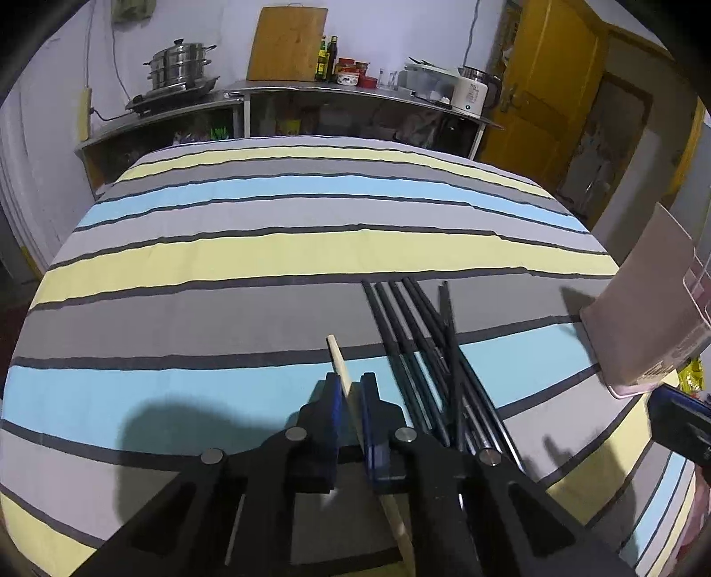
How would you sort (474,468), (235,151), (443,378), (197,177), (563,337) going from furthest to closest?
(235,151) → (197,177) → (563,337) → (443,378) → (474,468)

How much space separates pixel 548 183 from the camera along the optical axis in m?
1.39

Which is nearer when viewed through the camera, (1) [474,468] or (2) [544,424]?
(1) [474,468]

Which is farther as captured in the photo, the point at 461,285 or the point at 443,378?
the point at 461,285

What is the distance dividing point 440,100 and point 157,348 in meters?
1.37

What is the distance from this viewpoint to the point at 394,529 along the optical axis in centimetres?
8.7

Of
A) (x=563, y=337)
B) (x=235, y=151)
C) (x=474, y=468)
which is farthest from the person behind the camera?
(x=235, y=151)

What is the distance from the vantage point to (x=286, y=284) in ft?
0.53

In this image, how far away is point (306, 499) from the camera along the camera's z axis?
0.304 ft

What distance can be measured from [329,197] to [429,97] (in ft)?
4.08

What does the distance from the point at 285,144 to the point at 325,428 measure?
0.37 m

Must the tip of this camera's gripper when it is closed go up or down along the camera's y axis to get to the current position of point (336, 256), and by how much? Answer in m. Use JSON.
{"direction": "up", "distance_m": 0.071}

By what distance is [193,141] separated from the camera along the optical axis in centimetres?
75.3

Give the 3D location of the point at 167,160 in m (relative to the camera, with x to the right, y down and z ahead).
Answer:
(-0.252, -0.205, 0.268)

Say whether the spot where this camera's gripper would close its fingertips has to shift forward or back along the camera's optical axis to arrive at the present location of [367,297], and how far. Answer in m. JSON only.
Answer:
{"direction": "forward", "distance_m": 0.034}

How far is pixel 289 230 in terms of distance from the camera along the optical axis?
0.19 meters

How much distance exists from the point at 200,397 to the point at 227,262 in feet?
0.30

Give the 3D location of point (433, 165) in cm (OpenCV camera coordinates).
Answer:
(11.7, -20.7, 33.9)

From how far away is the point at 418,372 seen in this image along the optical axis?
0.14 meters

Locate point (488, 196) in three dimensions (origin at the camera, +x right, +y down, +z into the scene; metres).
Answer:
(0.181, -0.151, 0.307)

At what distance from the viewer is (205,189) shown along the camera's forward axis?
221 millimetres

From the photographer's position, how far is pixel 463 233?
0.23m

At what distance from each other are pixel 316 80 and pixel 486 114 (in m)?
0.81

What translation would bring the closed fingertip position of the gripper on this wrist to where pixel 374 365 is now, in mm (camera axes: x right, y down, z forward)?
(12, -6, 6)

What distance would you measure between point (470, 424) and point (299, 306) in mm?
113

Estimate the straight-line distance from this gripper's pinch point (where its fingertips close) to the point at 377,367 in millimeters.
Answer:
15
